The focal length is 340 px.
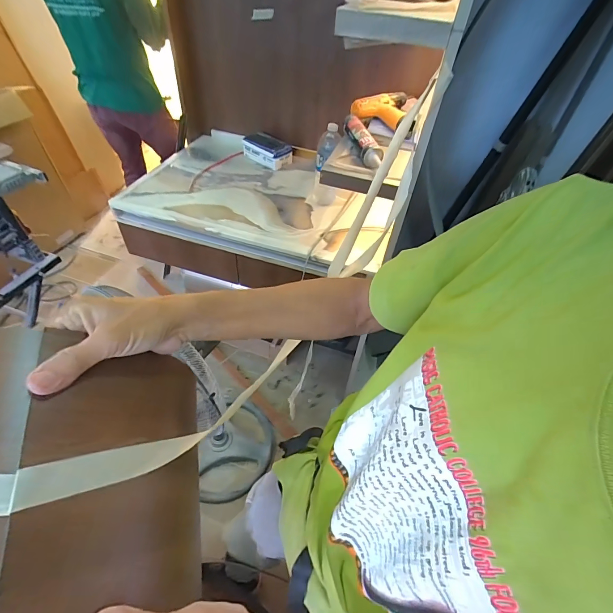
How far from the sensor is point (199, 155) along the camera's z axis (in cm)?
132.1

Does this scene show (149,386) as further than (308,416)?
No

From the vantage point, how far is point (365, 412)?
1.095 feet

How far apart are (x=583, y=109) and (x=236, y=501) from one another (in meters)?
1.690

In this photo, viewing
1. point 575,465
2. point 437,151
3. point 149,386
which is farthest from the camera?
point 437,151

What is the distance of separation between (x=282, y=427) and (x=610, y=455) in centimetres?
144.7

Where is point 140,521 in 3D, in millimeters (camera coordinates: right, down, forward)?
(-128, 166, 265)

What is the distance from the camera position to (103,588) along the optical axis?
227 millimetres

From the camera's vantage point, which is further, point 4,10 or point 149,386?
point 4,10

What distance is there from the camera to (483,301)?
22.7 centimetres

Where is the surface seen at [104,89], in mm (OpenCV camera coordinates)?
(-862, -927, 1461)

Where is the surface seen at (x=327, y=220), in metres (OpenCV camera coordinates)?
(0.069, -0.280, 1.119)

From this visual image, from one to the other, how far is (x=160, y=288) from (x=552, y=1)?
1933 mm

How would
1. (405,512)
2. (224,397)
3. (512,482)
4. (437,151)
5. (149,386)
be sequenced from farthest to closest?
(224,397)
(437,151)
(149,386)
(405,512)
(512,482)

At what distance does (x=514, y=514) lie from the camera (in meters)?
0.176

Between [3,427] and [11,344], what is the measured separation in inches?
2.37

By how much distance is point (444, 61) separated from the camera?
57.1cm

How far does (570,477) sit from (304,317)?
0.944ft

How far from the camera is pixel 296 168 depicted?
1337mm

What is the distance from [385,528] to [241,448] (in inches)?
46.77

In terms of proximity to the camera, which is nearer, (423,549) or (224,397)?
(423,549)

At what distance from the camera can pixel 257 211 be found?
43.50 inches

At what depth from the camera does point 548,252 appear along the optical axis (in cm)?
20.6
